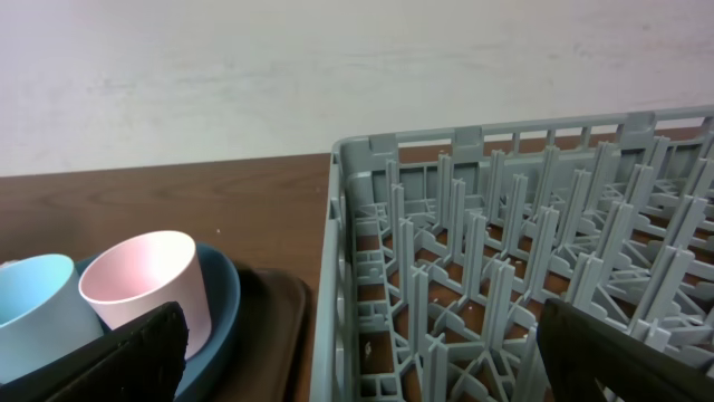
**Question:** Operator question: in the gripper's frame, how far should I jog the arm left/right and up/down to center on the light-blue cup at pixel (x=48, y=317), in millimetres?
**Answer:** 196 mm to the left and 93 mm down

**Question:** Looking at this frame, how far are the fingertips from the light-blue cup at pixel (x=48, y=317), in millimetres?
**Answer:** 240 mm

